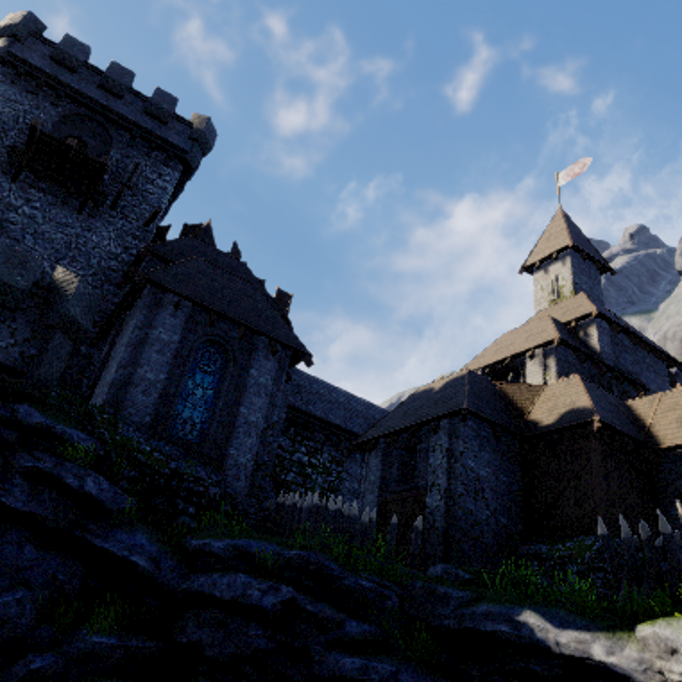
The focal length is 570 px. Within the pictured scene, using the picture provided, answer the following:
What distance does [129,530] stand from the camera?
1500 cm

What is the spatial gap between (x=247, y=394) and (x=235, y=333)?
7.75 feet

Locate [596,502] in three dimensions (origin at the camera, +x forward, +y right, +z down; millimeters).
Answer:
(19937, 8026, 5011)

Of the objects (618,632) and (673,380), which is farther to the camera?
(673,380)

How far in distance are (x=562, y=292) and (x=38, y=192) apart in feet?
101

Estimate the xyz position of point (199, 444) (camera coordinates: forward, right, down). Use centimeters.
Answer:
(1926, -483, 341)

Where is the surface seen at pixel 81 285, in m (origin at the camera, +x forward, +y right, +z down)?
(17.42, -8.33, -1.79)

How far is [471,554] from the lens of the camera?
66.1 ft

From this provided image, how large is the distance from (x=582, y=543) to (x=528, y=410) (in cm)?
627

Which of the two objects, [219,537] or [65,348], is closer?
[219,537]

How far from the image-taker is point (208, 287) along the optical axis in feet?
70.3

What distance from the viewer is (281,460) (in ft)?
114

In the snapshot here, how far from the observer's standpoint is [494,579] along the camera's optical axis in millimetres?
15597

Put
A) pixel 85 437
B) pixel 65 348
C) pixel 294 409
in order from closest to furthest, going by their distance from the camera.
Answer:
1. pixel 85 437
2. pixel 65 348
3. pixel 294 409

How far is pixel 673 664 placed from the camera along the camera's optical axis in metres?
11.4

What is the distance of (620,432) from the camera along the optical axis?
69.4 ft

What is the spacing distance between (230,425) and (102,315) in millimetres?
8779

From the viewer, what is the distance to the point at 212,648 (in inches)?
527

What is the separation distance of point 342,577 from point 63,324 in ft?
35.5

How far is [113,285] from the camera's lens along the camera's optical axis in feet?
81.3

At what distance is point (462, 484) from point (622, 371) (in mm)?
13780

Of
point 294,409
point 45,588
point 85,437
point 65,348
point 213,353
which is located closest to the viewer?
point 45,588

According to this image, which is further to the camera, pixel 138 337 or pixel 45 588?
pixel 138 337
